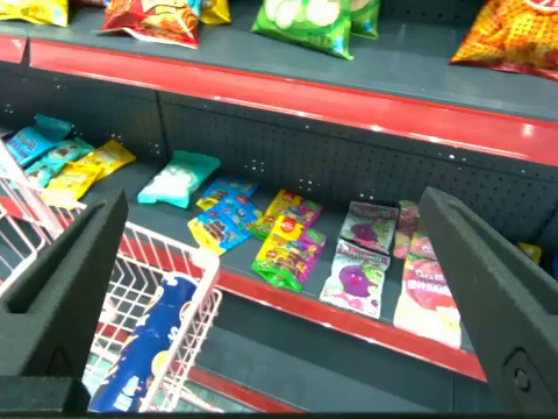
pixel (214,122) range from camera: 88.7 cm.
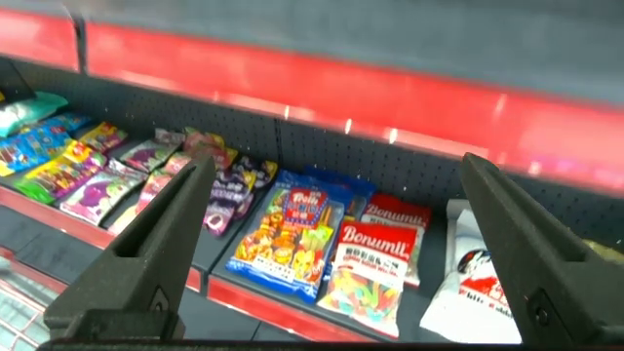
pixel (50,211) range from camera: 66.6 cm.
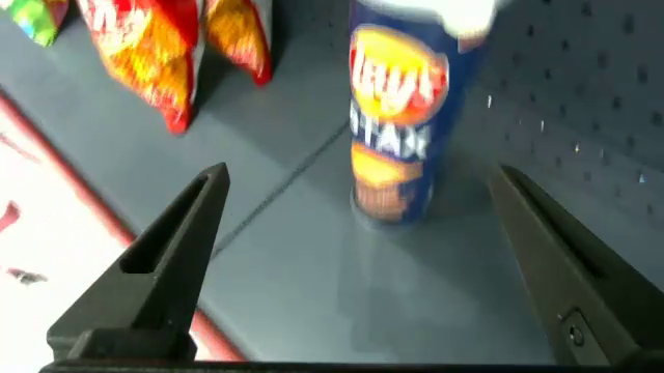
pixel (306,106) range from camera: 36.7 cm.
